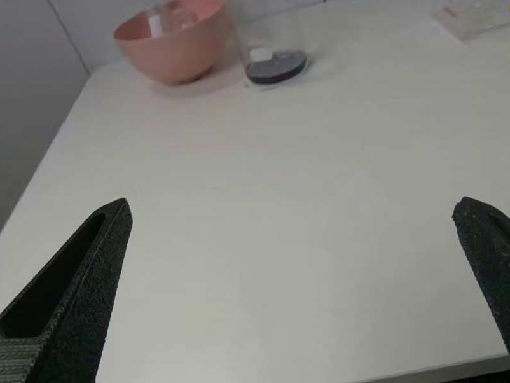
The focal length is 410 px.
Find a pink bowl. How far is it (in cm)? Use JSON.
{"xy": [175, 56], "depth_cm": 48.2}
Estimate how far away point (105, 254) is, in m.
0.099
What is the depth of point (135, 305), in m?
0.286
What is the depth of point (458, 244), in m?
0.257
